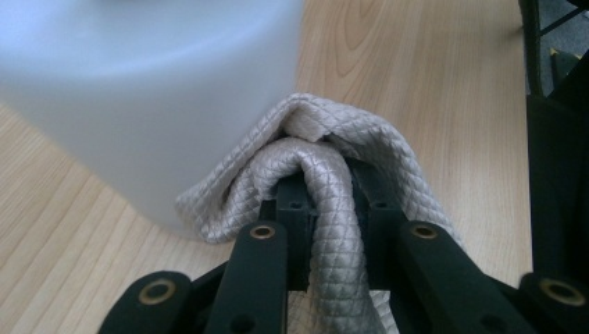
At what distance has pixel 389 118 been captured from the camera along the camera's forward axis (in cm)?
20.1

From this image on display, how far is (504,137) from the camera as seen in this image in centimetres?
20.4

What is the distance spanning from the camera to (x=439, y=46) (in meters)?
0.235

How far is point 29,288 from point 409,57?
267 mm

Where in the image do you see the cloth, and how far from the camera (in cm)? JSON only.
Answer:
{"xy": [389, 146], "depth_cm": 8.9}

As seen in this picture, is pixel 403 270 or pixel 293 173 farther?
pixel 293 173

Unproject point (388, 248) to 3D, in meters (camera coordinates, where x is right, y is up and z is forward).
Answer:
(0.024, -0.021, 0.075)

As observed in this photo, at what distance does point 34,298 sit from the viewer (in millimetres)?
138

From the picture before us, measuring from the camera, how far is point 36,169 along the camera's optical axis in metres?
0.164

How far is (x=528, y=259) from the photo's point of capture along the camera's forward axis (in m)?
0.169

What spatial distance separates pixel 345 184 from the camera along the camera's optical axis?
0.278 ft

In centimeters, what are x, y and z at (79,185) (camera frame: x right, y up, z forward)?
(-11.6, -1.0, 16.2)

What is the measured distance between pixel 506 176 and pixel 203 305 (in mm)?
201

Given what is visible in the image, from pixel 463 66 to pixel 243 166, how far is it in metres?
0.211

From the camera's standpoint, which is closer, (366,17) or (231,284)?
(231,284)

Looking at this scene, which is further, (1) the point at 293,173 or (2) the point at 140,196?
(2) the point at 140,196

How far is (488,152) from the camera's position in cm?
19.7

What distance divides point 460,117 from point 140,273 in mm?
218
